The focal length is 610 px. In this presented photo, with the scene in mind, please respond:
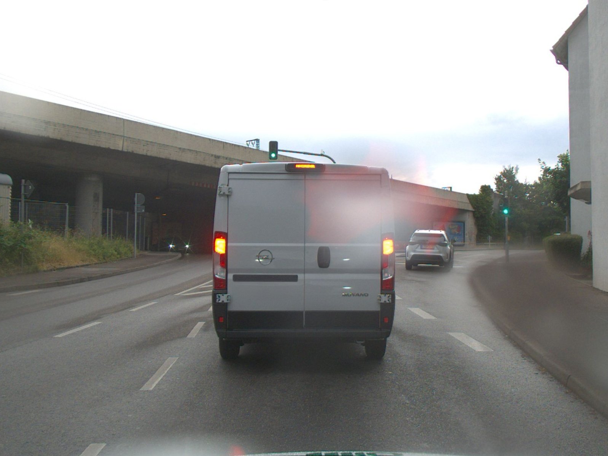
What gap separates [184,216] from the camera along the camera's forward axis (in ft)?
242

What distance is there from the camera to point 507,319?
9.91 metres

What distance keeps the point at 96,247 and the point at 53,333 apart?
18043 mm

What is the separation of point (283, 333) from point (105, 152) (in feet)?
104

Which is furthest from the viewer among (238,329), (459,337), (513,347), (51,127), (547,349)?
(51,127)

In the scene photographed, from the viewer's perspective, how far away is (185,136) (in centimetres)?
3844

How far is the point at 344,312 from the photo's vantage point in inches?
261

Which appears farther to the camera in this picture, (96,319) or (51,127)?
(51,127)

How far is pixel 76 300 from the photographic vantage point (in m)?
14.1

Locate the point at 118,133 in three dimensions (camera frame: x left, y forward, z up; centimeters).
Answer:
(1036, 3466, 507)

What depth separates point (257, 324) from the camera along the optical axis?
6.59m

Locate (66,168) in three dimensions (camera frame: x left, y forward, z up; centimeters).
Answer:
(1353, 3542, 322)

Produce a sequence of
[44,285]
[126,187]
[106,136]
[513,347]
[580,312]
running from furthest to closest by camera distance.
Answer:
1. [126,187]
2. [106,136]
3. [44,285]
4. [580,312]
5. [513,347]

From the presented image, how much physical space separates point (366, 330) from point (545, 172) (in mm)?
29577

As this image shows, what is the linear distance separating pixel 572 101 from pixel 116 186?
31099 millimetres

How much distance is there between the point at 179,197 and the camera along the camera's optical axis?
170ft

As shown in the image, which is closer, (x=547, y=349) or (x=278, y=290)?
(x=278, y=290)

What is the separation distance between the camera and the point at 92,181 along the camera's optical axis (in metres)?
37.4

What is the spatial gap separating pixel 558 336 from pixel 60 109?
97.1ft

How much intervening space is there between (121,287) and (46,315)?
6153 millimetres

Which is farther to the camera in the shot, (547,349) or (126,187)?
(126,187)

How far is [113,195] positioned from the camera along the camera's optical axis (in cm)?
5500

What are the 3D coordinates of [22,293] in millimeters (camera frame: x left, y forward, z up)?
(7206, 15962, -1596)
